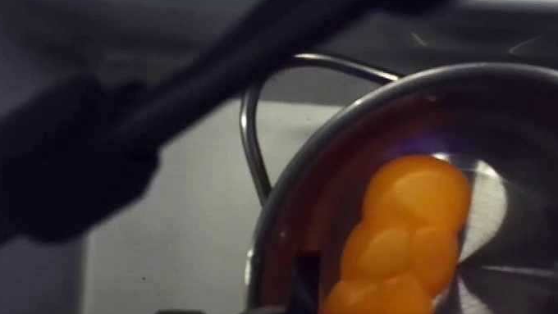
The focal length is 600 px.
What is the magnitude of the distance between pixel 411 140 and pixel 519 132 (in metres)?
0.035

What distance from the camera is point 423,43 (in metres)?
0.187

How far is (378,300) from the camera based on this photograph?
14.8 cm

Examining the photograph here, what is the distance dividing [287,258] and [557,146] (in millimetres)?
92

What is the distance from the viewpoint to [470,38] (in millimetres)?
177

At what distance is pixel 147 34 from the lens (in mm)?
216

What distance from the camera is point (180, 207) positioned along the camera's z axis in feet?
0.814

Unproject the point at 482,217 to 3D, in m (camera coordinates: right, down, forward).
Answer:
(0.069, 0.021, 0.198)

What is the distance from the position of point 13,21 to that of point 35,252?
0.277 ft

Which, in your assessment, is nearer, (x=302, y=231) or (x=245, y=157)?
(x=302, y=231)

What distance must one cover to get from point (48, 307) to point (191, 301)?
0.177 feet

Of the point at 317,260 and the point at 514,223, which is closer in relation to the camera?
the point at 317,260

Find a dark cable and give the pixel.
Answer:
(201,88)

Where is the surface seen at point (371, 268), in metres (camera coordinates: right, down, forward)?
(0.024, 0.029, 0.151)

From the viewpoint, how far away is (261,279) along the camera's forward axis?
180mm

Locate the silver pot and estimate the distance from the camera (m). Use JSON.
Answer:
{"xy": [553, 162], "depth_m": 0.184}

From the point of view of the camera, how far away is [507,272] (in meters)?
0.194

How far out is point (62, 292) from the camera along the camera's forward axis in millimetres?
251

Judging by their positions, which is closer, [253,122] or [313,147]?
[313,147]
